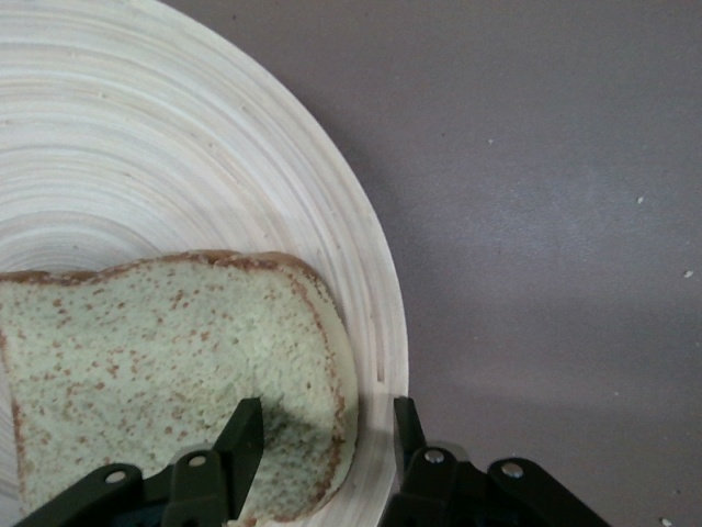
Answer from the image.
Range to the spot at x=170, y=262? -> The camera is 162 mm from the spot at x=170, y=262.
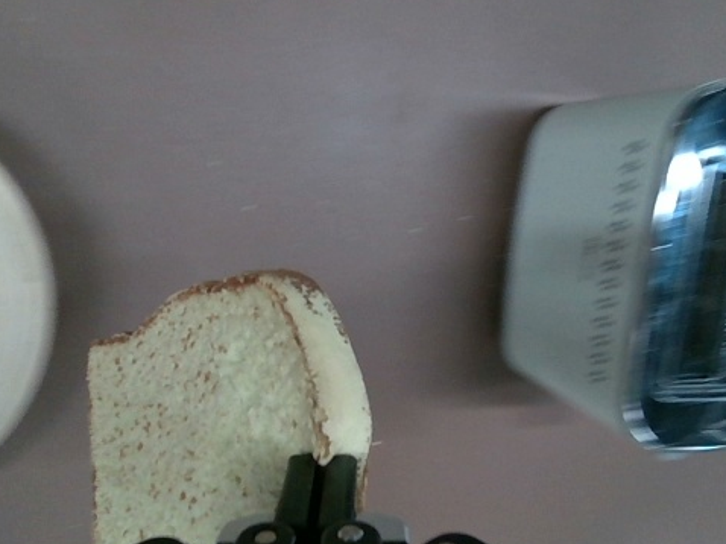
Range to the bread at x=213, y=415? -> The camera is 175 mm from the bread at x=213, y=415.
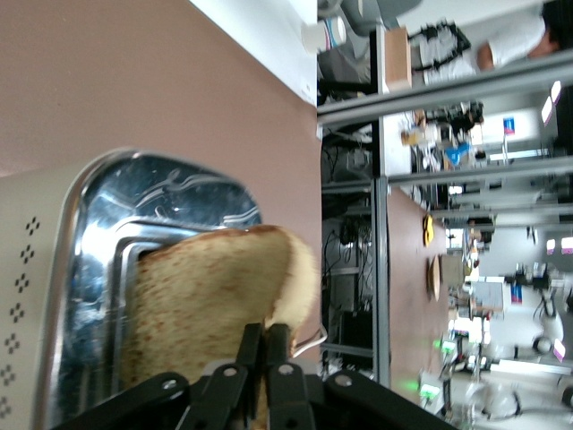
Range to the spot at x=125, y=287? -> The camera is 161 mm from the spot at x=125, y=287.
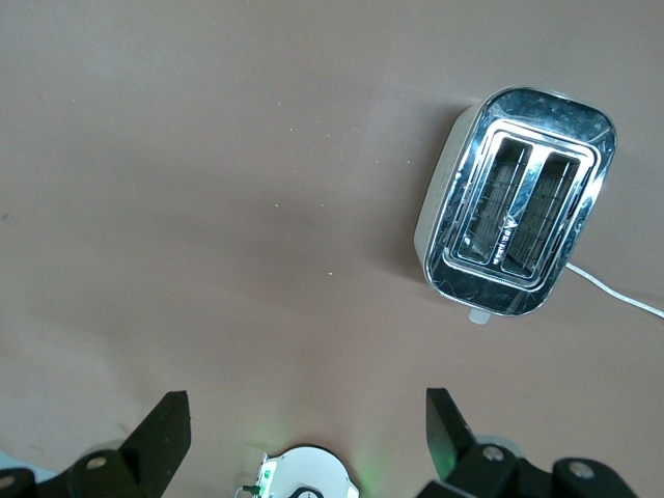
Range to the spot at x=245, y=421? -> The camera is 745 mm from the spot at x=245, y=421.
